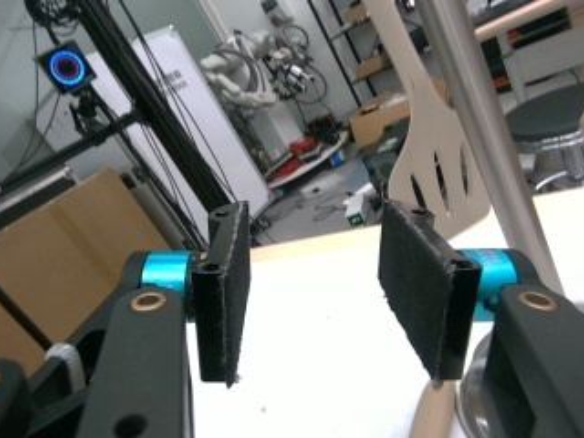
Q: What depth does the camera see the spot at pixel [247, 66] at?
A: 9.4 feet.
Q: What depth does the camera see the spot at pixel [546, 112] at?
A: 3.5 feet.
Q: What depth does the camera see the spot at pixel [263, 123] at?
A: 9.9 feet.
Q: What depth does the camera see the spot at pixel [33, 265] at?
A: 5.6 feet.
Q: What depth does the camera see the spot at pixel [214, 68] at?
A: 9.0 feet.
